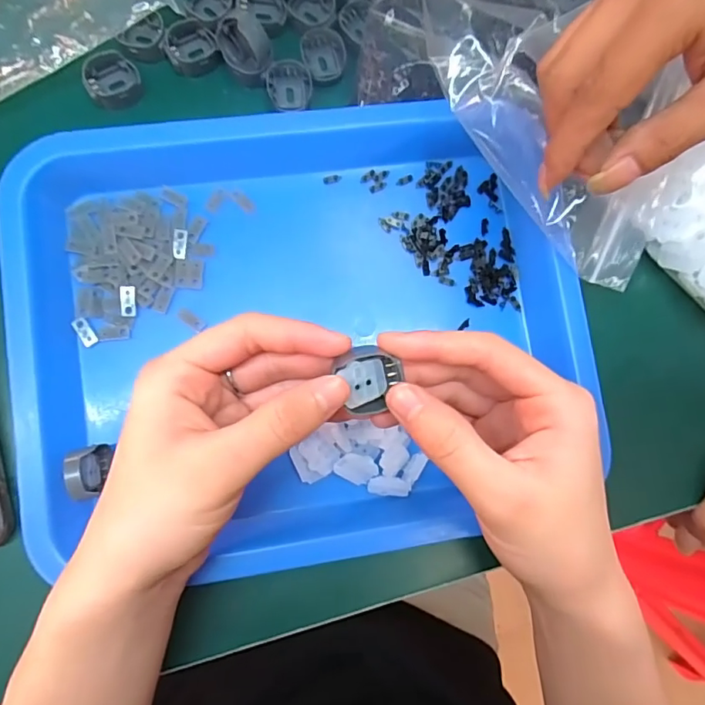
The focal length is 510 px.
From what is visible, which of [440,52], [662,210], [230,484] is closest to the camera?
[230,484]

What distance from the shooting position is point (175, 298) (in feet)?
0.899

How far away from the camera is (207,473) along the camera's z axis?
17.6 cm

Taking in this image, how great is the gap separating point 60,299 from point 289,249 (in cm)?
12.1

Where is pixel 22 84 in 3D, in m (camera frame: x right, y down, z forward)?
(-0.180, -0.146, 0.279)

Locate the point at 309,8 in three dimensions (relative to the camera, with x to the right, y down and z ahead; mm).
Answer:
(-26, -205, 305)

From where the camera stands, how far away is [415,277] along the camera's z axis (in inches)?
11.29

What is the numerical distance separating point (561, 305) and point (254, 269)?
6.56 inches

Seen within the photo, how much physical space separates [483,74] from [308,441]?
201 millimetres

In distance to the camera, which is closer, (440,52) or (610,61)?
(610,61)

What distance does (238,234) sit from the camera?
0.283 meters

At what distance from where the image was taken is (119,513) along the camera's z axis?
0.595ft

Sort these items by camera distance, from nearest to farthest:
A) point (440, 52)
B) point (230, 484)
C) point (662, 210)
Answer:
1. point (230, 484)
2. point (440, 52)
3. point (662, 210)

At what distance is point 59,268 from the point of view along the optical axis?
0.264m

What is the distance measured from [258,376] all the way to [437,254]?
12.9 cm

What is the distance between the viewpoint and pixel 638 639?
204 mm

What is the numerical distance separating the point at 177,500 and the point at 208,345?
5.9 centimetres

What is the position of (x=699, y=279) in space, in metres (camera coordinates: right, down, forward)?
(0.193, -0.041, 0.285)

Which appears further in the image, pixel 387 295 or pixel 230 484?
pixel 387 295

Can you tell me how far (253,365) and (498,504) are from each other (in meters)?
0.112

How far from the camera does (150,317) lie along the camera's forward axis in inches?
10.72

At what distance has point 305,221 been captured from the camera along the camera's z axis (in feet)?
0.947

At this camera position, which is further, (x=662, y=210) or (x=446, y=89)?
(x=662, y=210)
